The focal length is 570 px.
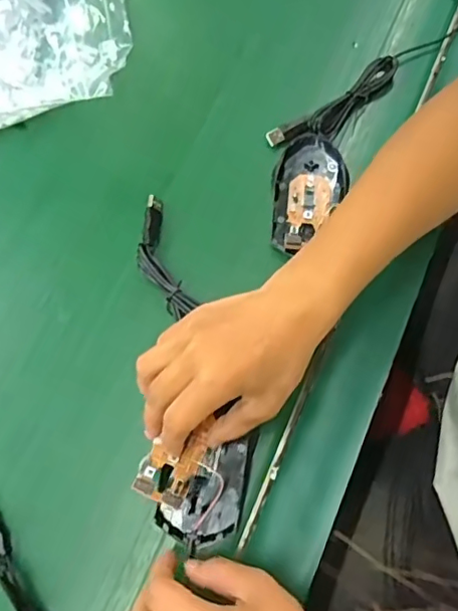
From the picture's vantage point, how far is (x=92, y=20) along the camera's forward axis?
0.555 meters

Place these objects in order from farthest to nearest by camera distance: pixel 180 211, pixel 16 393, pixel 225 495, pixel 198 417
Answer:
pixel 180 211 → pixel 16 393 → pixel 225 495 → pixel 198 417

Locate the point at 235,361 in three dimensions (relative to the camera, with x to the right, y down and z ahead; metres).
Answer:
(0.005, 0.032, 0.345)

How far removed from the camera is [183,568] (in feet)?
1.331

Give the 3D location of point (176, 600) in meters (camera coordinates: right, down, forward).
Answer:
(-0.029, 0.174, 0.359)

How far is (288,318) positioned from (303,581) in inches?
7.91

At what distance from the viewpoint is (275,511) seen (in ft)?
1.430

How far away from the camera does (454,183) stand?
383 mm

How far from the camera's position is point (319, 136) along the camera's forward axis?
1.619ft

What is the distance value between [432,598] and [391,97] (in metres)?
0.462

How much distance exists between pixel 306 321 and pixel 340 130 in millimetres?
226

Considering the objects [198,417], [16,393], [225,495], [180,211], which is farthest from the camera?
[180,211]

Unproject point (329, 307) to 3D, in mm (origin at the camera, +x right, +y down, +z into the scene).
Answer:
(68, 0, 370)

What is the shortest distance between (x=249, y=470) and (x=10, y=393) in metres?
0.201

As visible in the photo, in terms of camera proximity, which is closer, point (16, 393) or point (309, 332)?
point (309, 332)

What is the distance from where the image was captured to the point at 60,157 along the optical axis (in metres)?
0.525

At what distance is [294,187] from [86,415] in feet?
0.824

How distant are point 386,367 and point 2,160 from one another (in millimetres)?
388

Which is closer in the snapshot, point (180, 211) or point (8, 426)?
point (8, 426)

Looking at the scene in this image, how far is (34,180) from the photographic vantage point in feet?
1.717

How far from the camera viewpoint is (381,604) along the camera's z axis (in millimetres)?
536

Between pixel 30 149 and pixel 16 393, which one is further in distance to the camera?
pixel 30 149

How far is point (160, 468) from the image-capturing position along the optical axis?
40.7 cm
